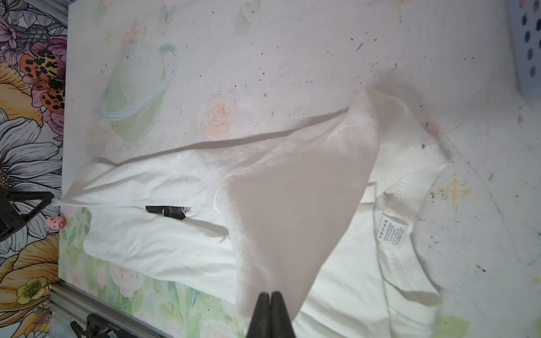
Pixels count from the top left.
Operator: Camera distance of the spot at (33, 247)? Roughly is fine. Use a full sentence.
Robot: In this image, the depth of the spot at (33, 247) is roughly 551 mm.
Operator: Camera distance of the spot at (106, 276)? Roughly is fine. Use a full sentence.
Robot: In this image, the depth of the spot at (106, 276) is roughly 471 mm.
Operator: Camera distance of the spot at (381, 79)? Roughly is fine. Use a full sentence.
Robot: In this image, the depth of the spot at (381, 79) is roughly 256 mm.
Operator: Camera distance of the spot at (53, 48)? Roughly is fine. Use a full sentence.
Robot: In this image, the depth of the spot at (53, 48) is roughly 607 mm.
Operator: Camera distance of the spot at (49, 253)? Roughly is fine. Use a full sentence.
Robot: In this image, the depth of the spot at (49, 253) is roughly 575 mm.
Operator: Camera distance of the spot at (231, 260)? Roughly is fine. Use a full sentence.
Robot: In this image, the depth of the spot at (231, 260) is roughly 320 mm.
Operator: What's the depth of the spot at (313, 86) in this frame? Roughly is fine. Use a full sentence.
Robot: The spot at (313, 86) is at a depth of 291 mm.
